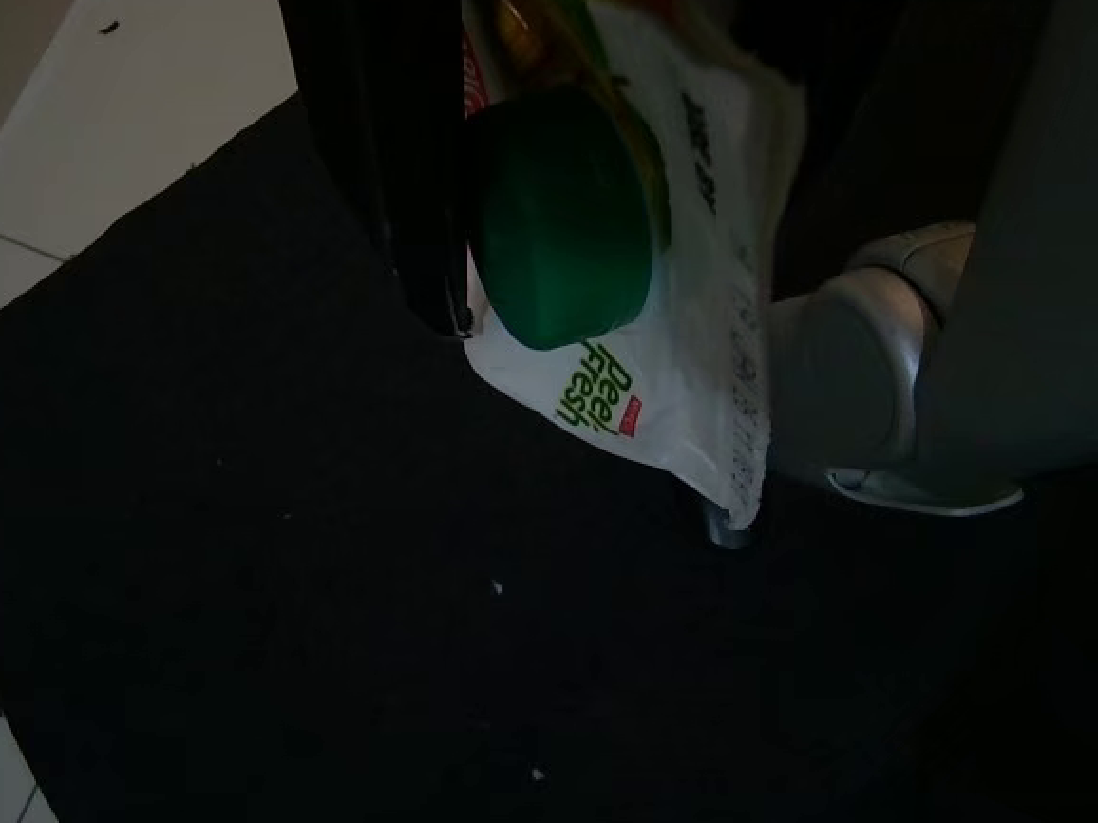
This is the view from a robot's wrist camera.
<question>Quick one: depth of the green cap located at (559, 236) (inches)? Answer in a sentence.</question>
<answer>Seen from the camera, the green cap located at (559, 236) lies at a depth of 3.1 inches.</answer>
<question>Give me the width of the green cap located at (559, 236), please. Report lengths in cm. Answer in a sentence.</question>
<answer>Edge to edge, the green cap located at (559, 236) spans 2.0 centimeters.</answer>
